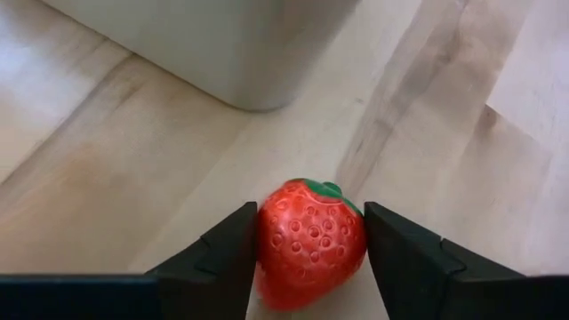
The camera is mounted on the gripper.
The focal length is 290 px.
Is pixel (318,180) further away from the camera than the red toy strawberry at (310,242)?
yep
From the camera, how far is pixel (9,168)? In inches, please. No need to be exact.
4 inches
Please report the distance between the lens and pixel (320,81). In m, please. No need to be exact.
0.13 meters
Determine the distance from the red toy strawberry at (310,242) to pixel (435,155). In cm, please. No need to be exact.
8 centimeters
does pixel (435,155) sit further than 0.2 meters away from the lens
nope
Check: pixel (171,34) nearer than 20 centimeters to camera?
yep
